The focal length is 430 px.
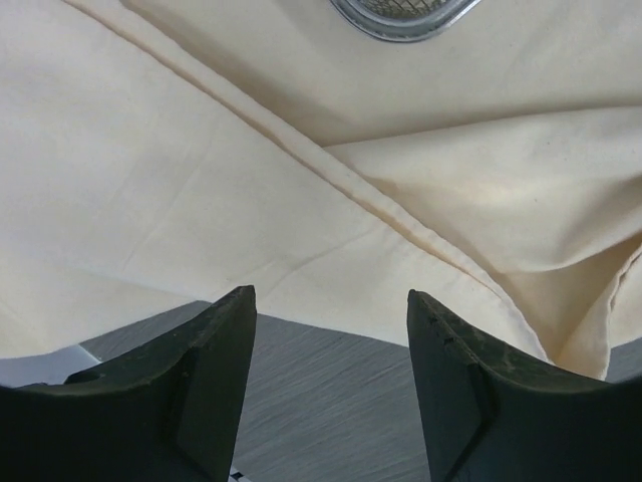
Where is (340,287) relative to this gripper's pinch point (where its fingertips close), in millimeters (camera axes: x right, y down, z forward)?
(9, 9, 113)

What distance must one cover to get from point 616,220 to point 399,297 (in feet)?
0.396

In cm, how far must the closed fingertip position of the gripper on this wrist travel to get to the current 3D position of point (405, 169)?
10.8

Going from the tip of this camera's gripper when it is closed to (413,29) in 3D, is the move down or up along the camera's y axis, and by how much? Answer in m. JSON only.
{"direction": "up", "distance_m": 0.085}

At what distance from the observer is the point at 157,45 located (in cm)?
23.3

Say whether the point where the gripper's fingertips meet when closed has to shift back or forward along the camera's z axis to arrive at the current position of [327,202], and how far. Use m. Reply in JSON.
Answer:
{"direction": "forward", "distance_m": 0.103}

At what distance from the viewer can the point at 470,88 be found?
204mm

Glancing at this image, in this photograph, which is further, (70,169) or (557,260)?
(70,169)

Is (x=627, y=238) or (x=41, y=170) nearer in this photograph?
(x=627, y=238)

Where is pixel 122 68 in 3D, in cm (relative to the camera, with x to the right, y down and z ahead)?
(-11.0, -9.6, 24.4)

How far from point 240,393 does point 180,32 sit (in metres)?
0.189

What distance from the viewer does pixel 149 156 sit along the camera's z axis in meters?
0.269

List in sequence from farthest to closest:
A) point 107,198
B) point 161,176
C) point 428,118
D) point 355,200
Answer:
point 107,198, point 161,176, point 355,200, point 428,118

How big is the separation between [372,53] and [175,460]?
0.190 meters

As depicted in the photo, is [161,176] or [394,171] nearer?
[394,171]

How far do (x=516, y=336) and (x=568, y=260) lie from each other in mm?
51

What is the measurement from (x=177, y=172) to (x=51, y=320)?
0.207 metres

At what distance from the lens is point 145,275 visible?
317 millimetres

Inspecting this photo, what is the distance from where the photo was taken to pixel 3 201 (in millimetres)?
320

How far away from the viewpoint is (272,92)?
230 mm

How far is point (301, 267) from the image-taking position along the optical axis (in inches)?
10.73

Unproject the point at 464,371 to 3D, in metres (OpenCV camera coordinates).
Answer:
(0.027, 0.025, 0.081)

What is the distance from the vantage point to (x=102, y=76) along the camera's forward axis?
0.822 ft

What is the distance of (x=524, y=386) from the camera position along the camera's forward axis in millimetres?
60

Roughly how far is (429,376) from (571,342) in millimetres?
177

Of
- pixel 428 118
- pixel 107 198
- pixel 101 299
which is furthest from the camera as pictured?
pixel 101 299

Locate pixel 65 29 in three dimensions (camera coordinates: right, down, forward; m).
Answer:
(-0.140, -0.116, 0.242)
